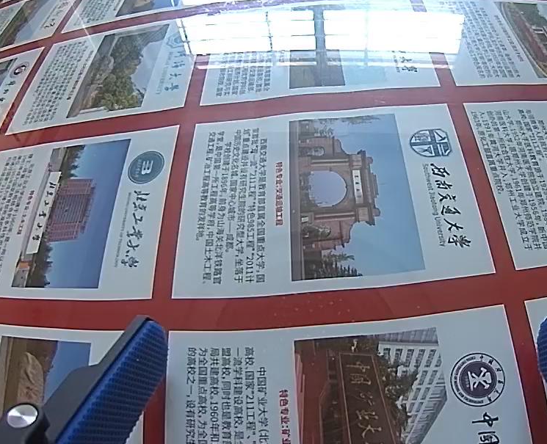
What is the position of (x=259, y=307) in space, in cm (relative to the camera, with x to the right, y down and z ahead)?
(-0.4, 2.4, 12.6)

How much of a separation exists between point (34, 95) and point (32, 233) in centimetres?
8.8

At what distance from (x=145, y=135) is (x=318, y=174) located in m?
0.071

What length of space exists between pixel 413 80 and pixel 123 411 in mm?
152

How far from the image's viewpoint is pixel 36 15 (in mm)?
255

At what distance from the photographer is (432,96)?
160 mm

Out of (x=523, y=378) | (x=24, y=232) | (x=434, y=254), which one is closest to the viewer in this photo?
(x=523, y=378)

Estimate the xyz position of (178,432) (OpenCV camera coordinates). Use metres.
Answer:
(-0.027, 0.056, 0.110)

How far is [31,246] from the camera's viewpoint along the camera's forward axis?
15.0 cm

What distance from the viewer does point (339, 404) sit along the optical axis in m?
0.108

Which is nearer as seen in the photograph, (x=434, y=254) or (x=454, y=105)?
(x=434, y=254)

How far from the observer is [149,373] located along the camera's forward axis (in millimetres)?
105

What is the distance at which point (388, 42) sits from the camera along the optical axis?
0.181 m

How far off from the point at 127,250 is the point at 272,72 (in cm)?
9.3

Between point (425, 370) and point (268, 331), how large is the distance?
4.4cm

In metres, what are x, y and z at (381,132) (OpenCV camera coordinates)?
(0.038, -0.032, 0.154)

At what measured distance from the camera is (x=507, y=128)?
0.480 feet

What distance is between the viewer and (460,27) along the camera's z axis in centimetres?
18.3

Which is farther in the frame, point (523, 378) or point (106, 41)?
point (106, 41)

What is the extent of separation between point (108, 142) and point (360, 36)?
117 millimetres

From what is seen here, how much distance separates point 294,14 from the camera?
0.663 ft

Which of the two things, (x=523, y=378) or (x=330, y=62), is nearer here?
(x=523, y=378)

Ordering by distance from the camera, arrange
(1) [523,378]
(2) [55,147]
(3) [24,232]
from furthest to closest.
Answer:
(2) [55,147]
(3) [24,232]
(1) [523,378]
